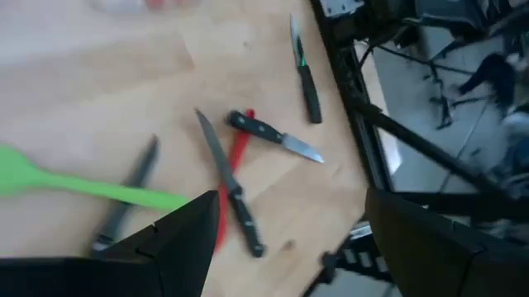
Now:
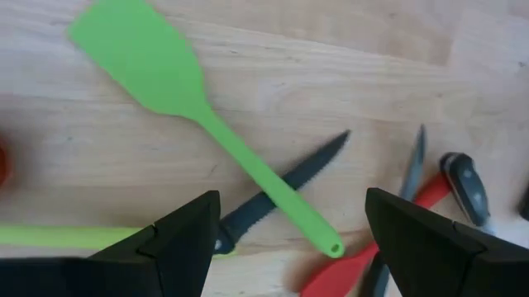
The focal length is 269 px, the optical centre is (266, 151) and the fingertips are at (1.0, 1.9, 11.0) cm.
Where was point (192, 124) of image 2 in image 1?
[39, 188]
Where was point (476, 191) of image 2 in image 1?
[259, 126]
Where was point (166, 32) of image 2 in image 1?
out of view
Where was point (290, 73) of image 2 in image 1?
[91, 124]
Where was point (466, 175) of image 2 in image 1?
[241, 121]
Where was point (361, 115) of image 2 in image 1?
[159, 121]
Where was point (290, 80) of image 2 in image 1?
[93, 129]
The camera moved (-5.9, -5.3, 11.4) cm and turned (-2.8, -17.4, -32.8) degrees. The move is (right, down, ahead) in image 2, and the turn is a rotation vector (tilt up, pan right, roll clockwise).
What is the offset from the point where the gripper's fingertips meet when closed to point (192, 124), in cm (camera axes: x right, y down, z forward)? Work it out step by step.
In image 1: (39, 188)
Lens distortion: small
Corrected for the turn = (39, 188) rotated by (2.8, 17.4, 32.8) degrees = (165, 83)
Parallax in y = 83 - 124 = -41 px
Pixels from centre = 83 - 151 = -68 px
Depth = (focal length × move down - pixels from centre × move ahead) / parallax = (269 × (-5.3) - (-68) × 11.4) / (-41) = (-1425.7 - (-775.2)) / (-41) = -650.5 / (-41) = 15.9 cm
Right of the camera = (x - centre x) × depth / focal length = (192 - 266) × 15.9 / 269 = -4.4 cm
Down from the camera = (y - centre y) × depth / focal length = (124 - 151) × 15.9 / 269 = -1.6 cm
Offset = (right, down, depth) - fingertips = (-4.4, -1.6, 15.9) - (1.0, 1.9, 11.0) = (-5.4, -3.5, 4.9) cm
If I closed now, would that point be between the fingertips? no
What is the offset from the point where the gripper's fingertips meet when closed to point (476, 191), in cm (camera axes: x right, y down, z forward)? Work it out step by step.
In image 1: (259, 126)
Lens distortion: small
Corrected for the turn = (259, 126) rotated by (2.8, 17.4, 32.8) degrees = (358, 136)
Parallax in x = 358 - 476 = -118 px
Pixels from centre = 358 - 266 = 92 px
Depth = (focal length × move right - pixels from centre × move ahead) / parallax = (269 × (-5.9) - 92 × 11.4) / (-118) = (-1587.1 - 1048.8) / (-118) = -2635.9 / (-118) = 22.3 cm
Right of the camera ≈ 17.7 cm
Down from the camera ≈ 3.4 cm
Offset = (right, down, depth) - fingertips = (17.7, 3.4, 22.3) - (1.0, 1.9, 11.0) = (16.7, 1.5, 11.3) cm
If I closed now, would that point be between the fingertips? no
